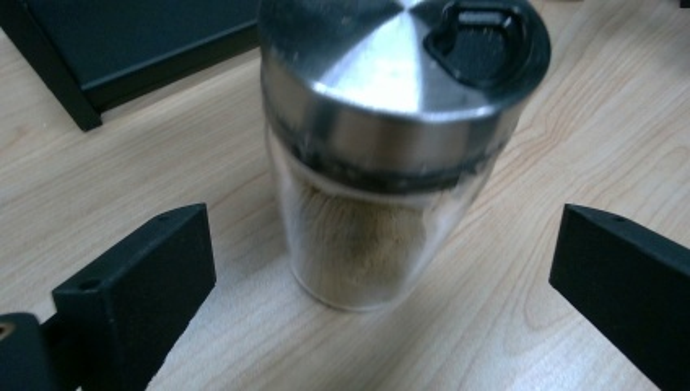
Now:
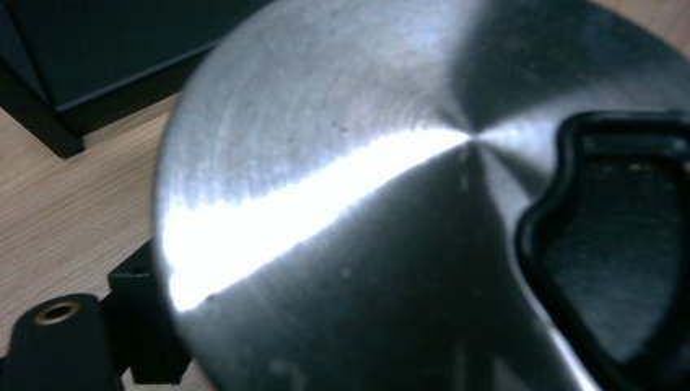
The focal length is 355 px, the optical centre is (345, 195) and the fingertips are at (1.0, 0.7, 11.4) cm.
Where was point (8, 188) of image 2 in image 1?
[36, 155]
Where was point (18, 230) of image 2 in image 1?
[45, 188]
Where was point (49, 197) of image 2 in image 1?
[72, 162]
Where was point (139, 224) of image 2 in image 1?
[157, 179]
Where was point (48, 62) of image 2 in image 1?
[69, 52]
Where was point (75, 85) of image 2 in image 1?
[97, 69]
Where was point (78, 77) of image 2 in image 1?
[99, 63]
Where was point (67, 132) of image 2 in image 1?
[90, 106]
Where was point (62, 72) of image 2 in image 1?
[84, 59]
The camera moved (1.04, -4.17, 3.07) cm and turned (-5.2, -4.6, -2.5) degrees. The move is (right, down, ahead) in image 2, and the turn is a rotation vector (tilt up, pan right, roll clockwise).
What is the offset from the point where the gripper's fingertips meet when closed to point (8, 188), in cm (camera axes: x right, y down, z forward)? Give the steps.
In image 1: (36, 155)
Lens distortion: small
Without the rotation = (36, 155) rotated by (5.2, 4.6, 2.5) degrees = (81, 113)
Disparity in y = 113 − 188 = -75 px
Pixels from centre = 113 − 195 = -82 px
Depth = (focal length × move down − pixels from centre × move ahead) ÷ disparity = (355 × (-4.17) − (-82) × 3.07) ÷ (-75) = (-1480.35 − (-251.74)) ÷ (-75) = -1228.61 ÷ (-75) = 16.4 cm
Right of the camera ≈ -15.7 cm
Down from the camera ≈ -0.4 cm
From the fingertips = (right, down, depth) − fingertips = (-15.7, -0.4, 16.4) − (1.0, 0.7, 11.4) = (-16.7, -1.1, 5.0) cm
Between the fingers? no
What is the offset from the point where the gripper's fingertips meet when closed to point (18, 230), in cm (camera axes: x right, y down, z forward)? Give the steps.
In image 1: (45, 188)
Lens distortion: small
Without the rotation = (45, 188) rotated by (5.2, 4.6, 2.5) degrees = (90, 145)
Disparity in y = 145 − 230 = -85 px
Pixels from centre = 145 − 195 = -50 px
Depth = (focal length × move down − pixels from centre × move ahead) ÷ disparity = (355 × (-4.17) − (-50) × 3.07) ÷ (-85) = (-1480.35 − (-153.5)) ÷ (-85) = -1326.85 ÷ (-85) = 15.6 cm
Right of the camera = (x − centre x) × depth ÷ focal length = (18 − 345) × 15.6 ÷ 355 = -14.4 cm
Down from the camera = (y − centre y) × depth ÷ focal length = (230 − 195) × 15.6 ÷ 355 = 1.5 cm
From the fingertips = (right, down, depth) − fingertips = (-14.4, 1.5, 15.6) − (1.0, 0.7, 11.4) = (-15.4, 0.8, 4.2) cm
Between the fingers? no
